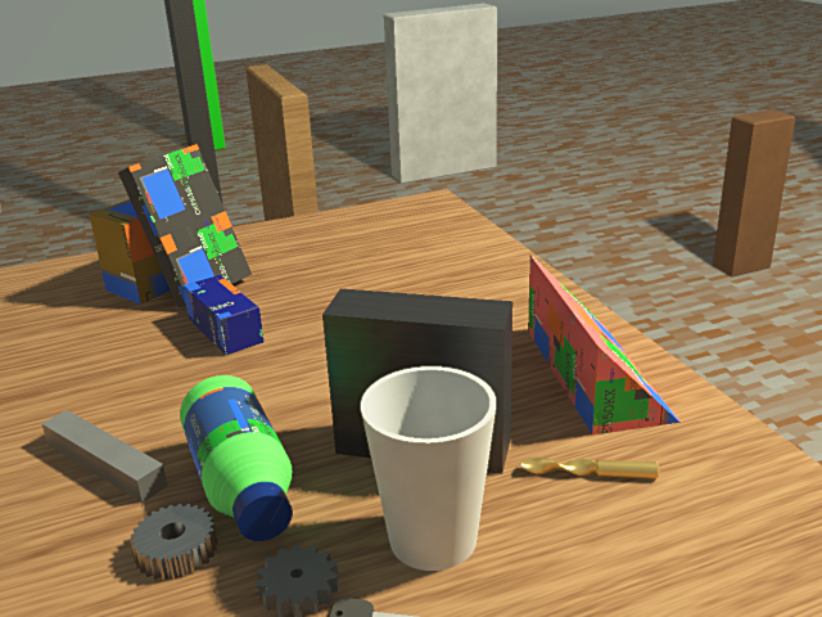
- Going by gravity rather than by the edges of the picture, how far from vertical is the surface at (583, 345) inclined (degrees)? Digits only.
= 0
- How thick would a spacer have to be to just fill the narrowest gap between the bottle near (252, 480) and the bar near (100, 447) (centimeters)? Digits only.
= 1.8
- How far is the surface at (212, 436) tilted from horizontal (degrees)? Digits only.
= 33
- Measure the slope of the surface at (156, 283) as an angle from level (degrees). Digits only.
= 90
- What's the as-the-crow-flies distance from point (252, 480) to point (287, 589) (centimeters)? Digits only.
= 6.3
